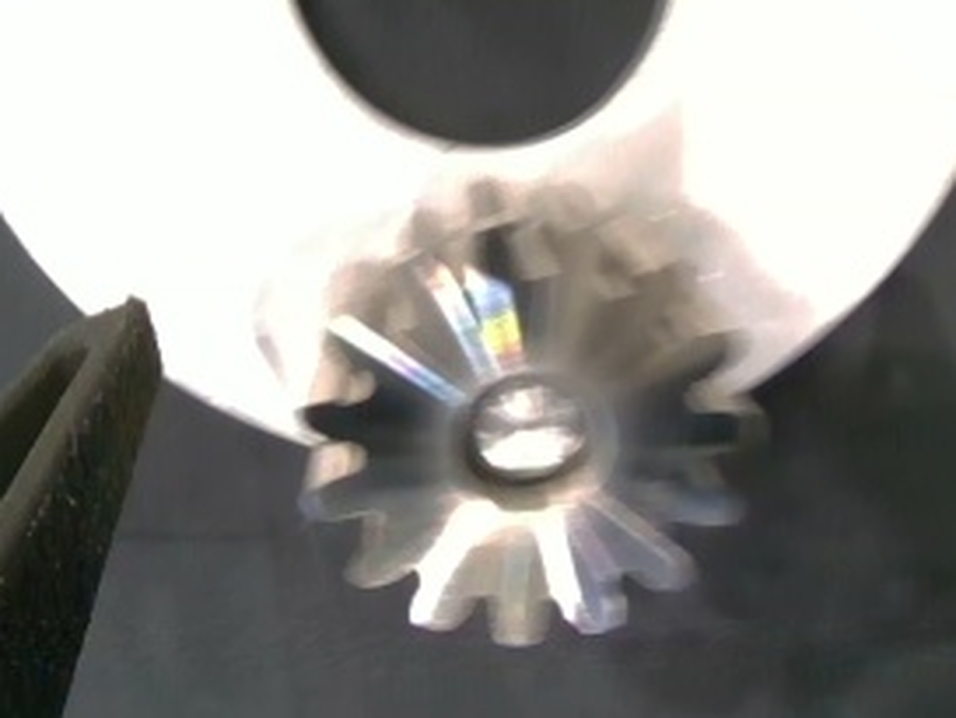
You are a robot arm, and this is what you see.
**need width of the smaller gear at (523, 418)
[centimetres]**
4.0 cm

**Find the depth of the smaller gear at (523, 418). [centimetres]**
11.6 cm

